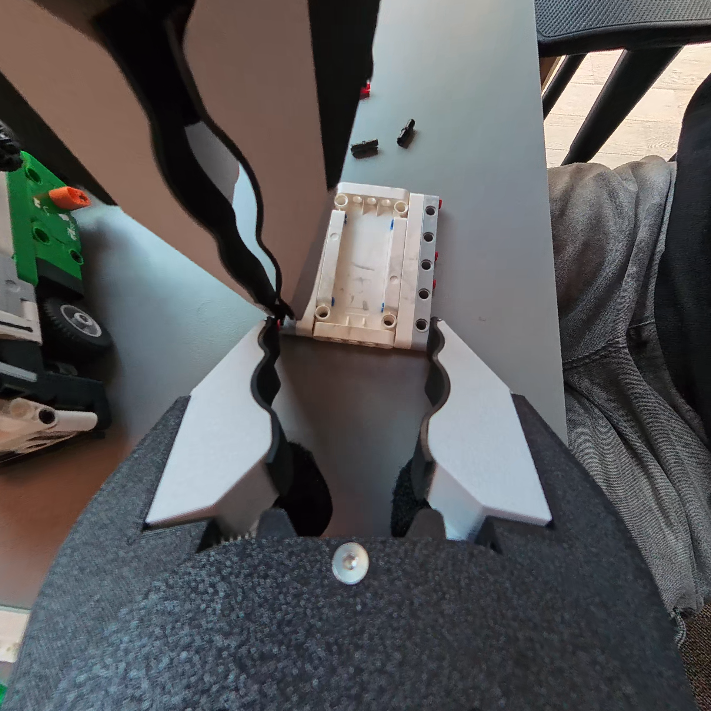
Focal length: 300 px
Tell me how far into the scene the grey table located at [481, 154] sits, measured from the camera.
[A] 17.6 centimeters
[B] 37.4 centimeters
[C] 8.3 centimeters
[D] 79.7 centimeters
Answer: A
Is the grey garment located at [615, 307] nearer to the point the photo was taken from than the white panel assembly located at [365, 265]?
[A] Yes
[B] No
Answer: B
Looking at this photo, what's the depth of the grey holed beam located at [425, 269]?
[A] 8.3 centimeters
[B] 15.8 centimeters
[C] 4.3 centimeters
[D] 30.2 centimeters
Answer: B
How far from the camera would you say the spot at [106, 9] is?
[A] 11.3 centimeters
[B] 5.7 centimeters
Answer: B
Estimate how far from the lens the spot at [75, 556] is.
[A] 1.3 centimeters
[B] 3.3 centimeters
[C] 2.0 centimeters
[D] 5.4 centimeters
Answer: D
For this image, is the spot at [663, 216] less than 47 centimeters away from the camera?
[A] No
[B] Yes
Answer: B
